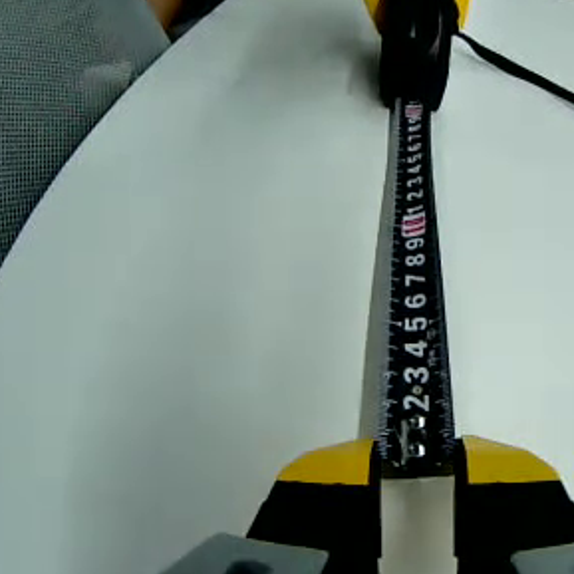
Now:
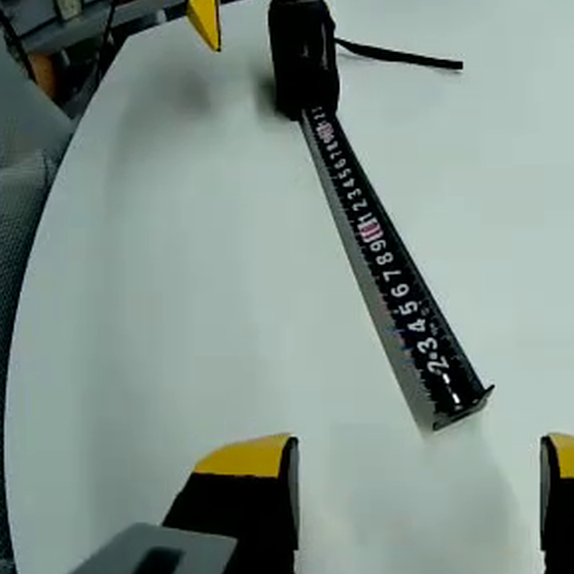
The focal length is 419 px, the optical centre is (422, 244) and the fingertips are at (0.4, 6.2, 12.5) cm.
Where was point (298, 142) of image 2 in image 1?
[384, 121]
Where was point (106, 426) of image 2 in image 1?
[76, 353]
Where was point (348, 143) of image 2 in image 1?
[431, 136]
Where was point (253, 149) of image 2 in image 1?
[337, 121]
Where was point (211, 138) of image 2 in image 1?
[301, 96]
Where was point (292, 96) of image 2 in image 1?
[395, 78]
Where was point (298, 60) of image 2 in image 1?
[405, 39]
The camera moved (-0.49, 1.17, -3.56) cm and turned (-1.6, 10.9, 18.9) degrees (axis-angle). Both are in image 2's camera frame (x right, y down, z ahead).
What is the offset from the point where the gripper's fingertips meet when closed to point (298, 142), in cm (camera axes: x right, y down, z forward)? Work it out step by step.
Same point in image 1: (384, 121)
Lens distortion: too large to triangulate
Depth ~ 27.9 cm
Right of the camera ~ -8.6 cm
Down from the camera ~ -7.2 cm
From the fingertips = (right, down, depth) - fingertips = (-8.6, -7.2, 27.9) - (0.4, 6.2, 12.5) = (-9.0, -13.4, 15.4) cm
Between the fingers? no
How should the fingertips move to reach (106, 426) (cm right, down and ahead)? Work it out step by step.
Same point in image 1: (76, 353)
Lens distortion: noticeable, but triangulation still works here
Corrected for the turn = (76, 353) rotated by (1.6, -10.9, -18.9) degrees = (-10, 500)
Shift in x = -10 - 106 = -116 px
Pixels from centre = -10 - 422 = -432 px
Depth = (focal length * move right - pixels from centre * move ahead) / shift = (419 * (-0.49) - (-432) * (-3.56)) / (-116) = (-205.31 - 1537.92) / (-116) = -1743.23 / (-116) = 15.0 cm
Right of the camera ~ -15.7 cm
Down from the camera ~ 9.1 cm
From the fingertips = (right, down, depth) - fingertips = (-15.7, 9.1, 15.0) - (0.4, 6.2, 12.5) = (-16.1, 2.9, 2.5) cm
Between the fingers? no
